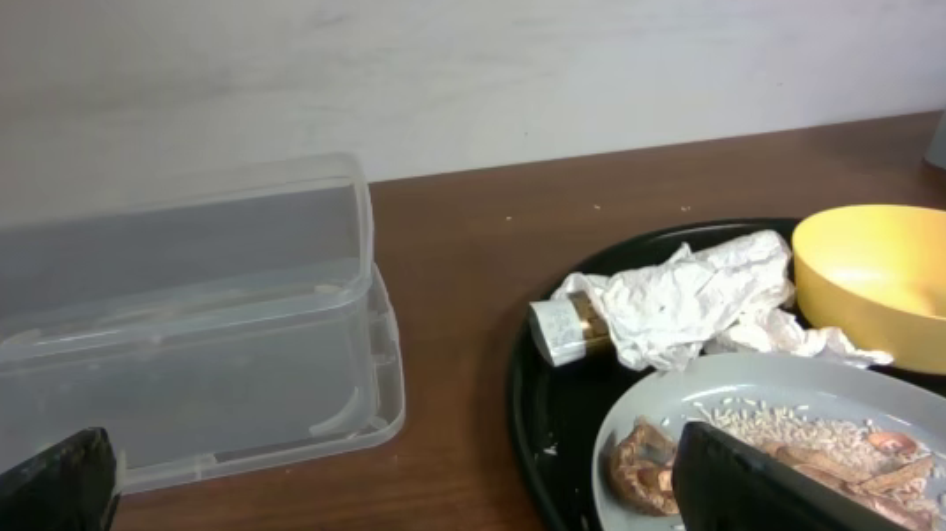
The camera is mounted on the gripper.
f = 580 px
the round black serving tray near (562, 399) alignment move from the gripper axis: 9.2cm right, then 14.4cm down
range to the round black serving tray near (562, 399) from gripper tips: 25.0cm
